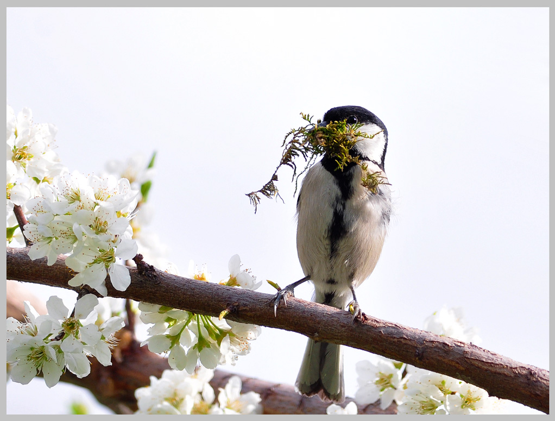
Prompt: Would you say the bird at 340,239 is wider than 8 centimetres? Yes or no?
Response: No

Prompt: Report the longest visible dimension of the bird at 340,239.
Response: 12.7 centimetres

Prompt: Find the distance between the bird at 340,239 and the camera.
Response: 30.8 centimetres

